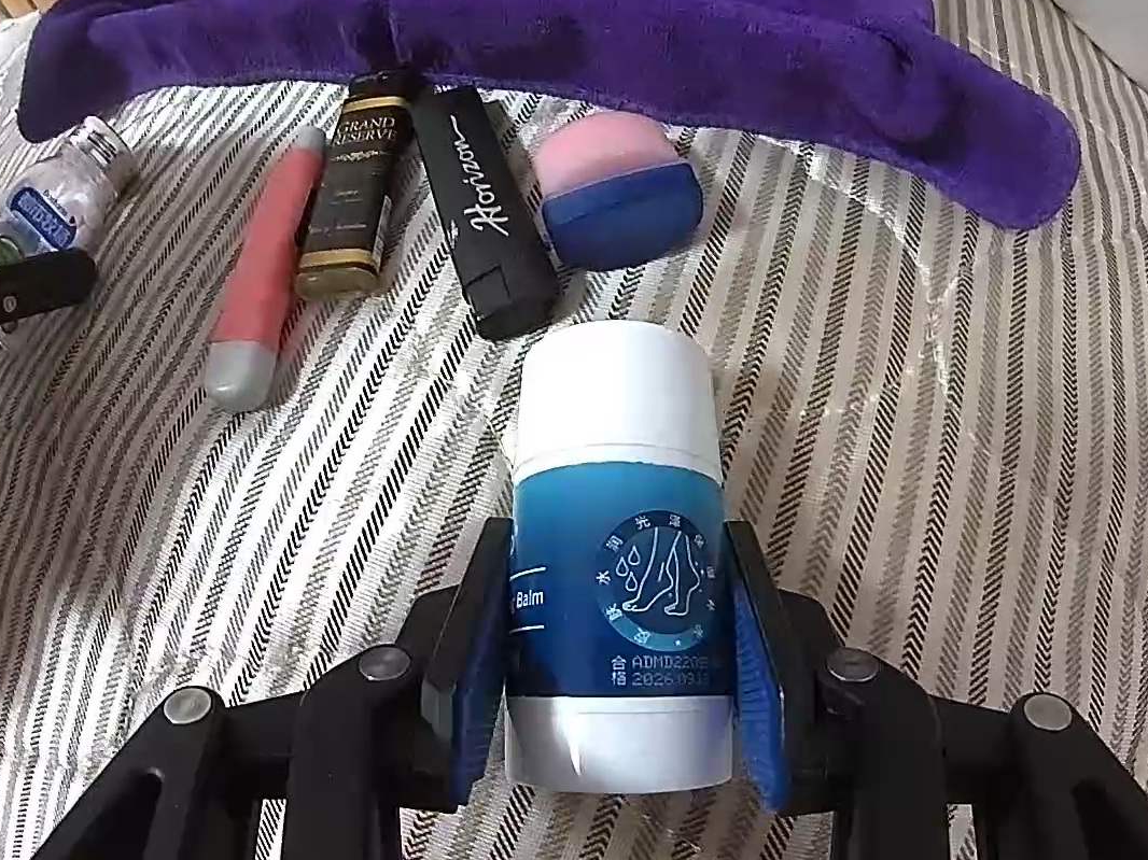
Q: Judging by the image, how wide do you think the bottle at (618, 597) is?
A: 3.2 cm
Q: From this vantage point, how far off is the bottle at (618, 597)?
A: 8.8 cm
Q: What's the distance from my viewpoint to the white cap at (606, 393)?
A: 10.4 cm
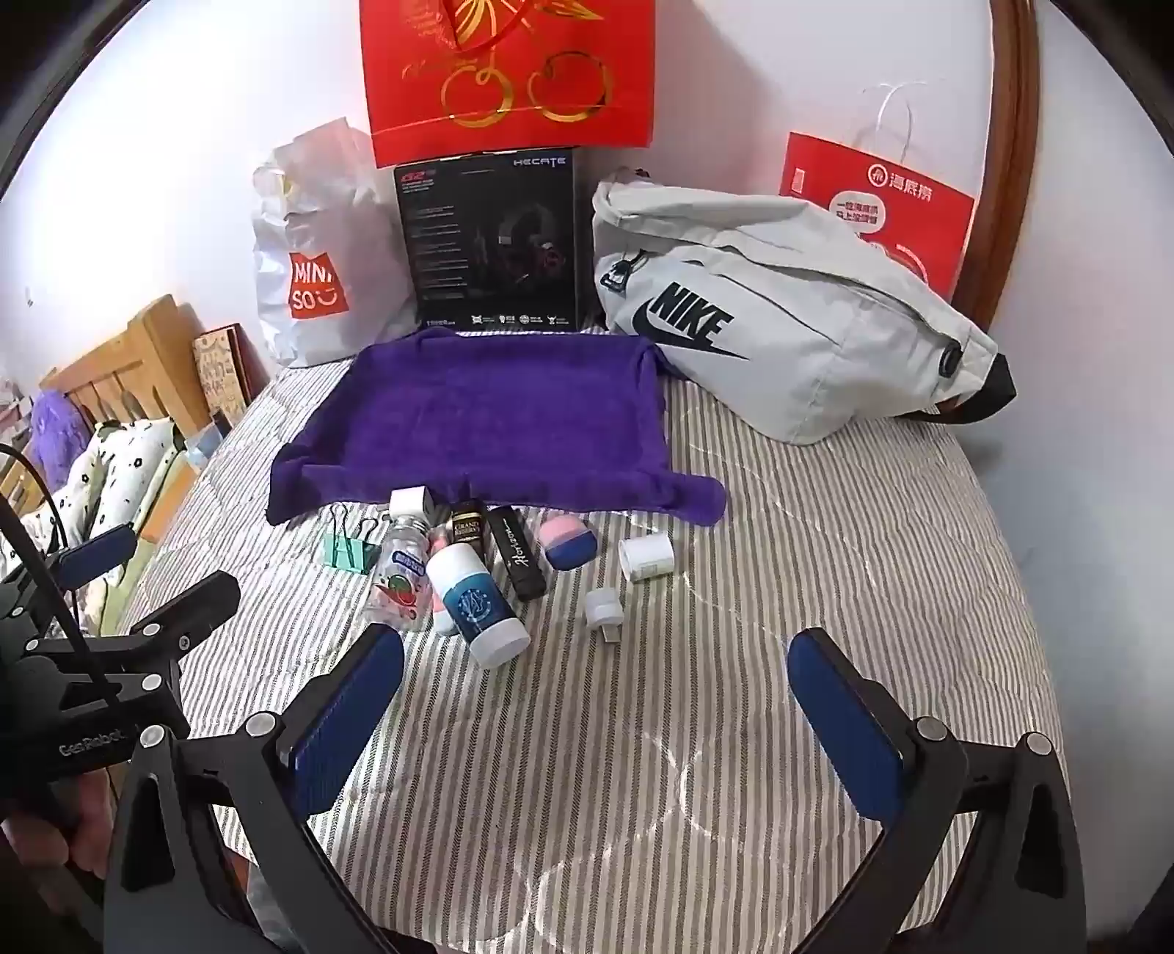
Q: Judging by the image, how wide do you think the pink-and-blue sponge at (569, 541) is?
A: 3.6 cm
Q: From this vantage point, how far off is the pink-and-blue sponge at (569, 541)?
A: 30.7 cm
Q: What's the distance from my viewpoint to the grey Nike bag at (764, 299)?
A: 34.3 cm
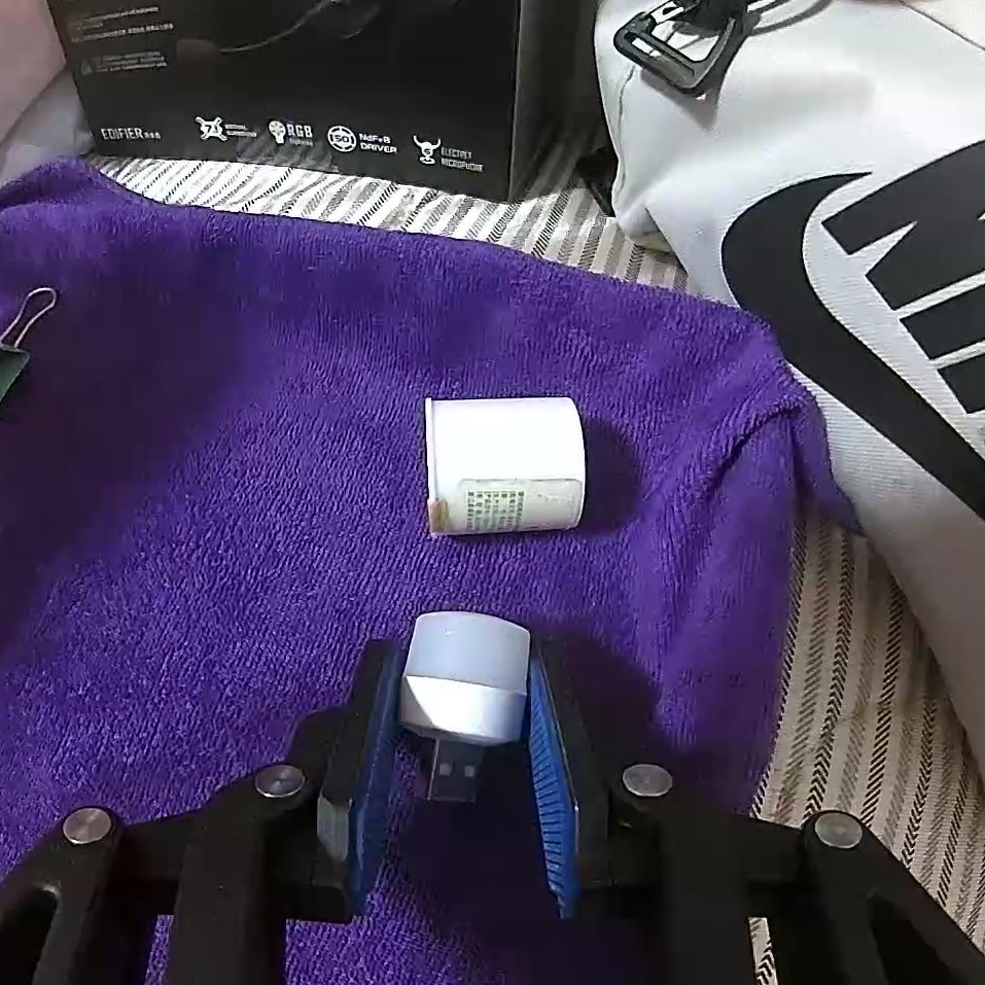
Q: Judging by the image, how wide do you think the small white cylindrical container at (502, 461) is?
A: 3.1 cm
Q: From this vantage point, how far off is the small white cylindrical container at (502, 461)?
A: 12.3 cm
